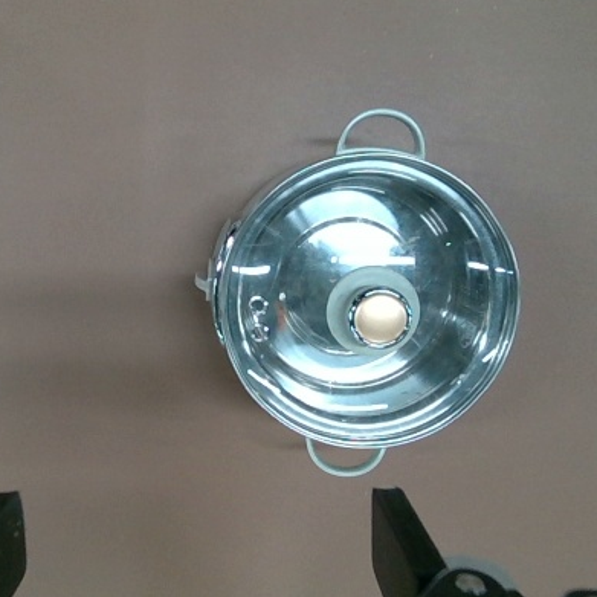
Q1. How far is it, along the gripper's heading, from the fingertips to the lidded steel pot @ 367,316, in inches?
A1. Around 10.4 inches

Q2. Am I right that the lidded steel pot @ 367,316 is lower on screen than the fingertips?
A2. No

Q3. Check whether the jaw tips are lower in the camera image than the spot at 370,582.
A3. No

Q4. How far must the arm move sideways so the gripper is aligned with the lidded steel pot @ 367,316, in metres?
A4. 0.107 metres right

